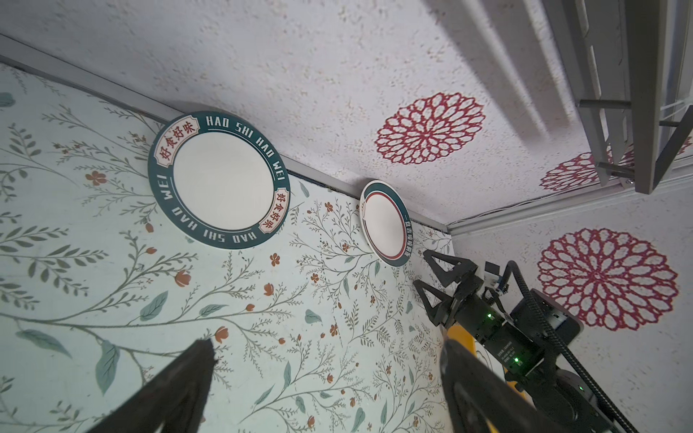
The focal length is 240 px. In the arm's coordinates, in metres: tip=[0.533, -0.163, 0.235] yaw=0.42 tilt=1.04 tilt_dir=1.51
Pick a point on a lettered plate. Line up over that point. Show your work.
Lettered plate: at (217, 172)
Spot straight below the gripper: (189, 336)
Error right in the picture: about -0.003 m
Error up in the picture: about 0.191 m
Picture right, in the arm's axes = (cos(yaw), sin(yaw)) = (cos(0.42), sin(0.42)) = (0.913, 0.408)
Picture up, in the arm's axes = (-sin(yaw), cos(yaw)) = (-0.408, 0.913)
Move = error right * picture right + error up * picture up = -0.003 * (0.913, 0.408) + 0.191 * (-0.408, 0.913) = (-0.081, 0.173) m
Goal = tip + move = (0.533, -0.163) + (-0.081, 0.173) = (0.452, 0.010) m
Distance to move = sqrt((-0.081)^2 + 0.173^2) = 0.191 m
Lined up already (within 0.02 m)? 0.191 >= 0.02, so no
